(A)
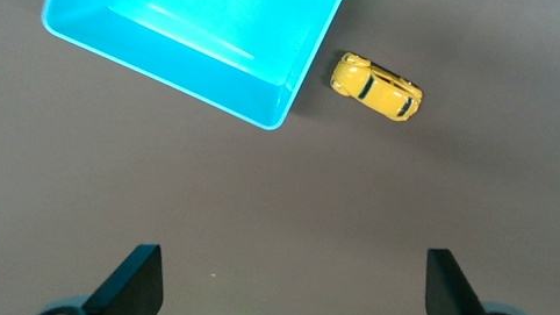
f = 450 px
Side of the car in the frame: right.
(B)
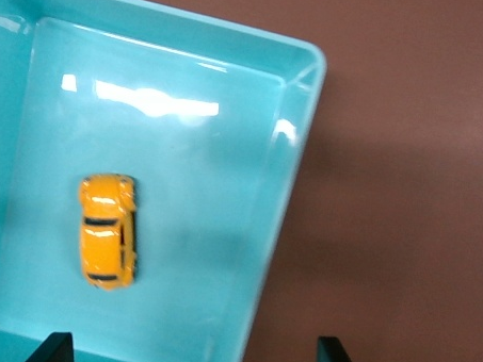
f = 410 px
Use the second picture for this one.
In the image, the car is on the left.
